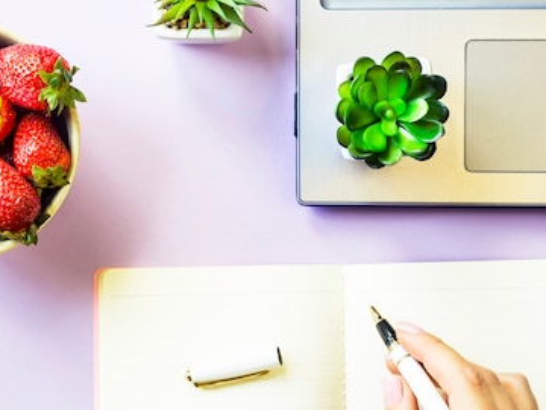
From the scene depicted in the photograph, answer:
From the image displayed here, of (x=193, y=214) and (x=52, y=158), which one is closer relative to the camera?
(x=52, y=158)

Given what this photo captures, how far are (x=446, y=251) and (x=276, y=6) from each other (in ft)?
0.78

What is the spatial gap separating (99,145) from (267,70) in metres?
0.15

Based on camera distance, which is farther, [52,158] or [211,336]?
[211,336]

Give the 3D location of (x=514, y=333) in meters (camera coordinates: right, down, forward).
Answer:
(0.19, 0.10, 0.61)

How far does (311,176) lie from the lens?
571 millimetres

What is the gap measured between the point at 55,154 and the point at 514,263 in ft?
1.18

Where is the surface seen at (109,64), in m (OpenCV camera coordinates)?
(-0.13, -0.11, 0.61)

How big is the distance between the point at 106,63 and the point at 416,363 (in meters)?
0.33

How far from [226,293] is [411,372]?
0.16 m

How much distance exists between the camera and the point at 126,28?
2.00 feet

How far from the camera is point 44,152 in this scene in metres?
0.50

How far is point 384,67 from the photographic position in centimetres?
51

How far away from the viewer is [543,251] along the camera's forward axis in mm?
613

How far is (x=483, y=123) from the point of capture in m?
0.57

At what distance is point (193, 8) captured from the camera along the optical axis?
543 millimetres

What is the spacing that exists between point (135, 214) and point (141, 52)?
13 cm

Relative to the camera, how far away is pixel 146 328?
0.61m

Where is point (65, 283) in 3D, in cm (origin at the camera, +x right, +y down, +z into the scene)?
(-17, 6, 62)

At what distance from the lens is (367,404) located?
60 cm

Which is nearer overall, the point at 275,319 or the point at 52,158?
the point at 52,158
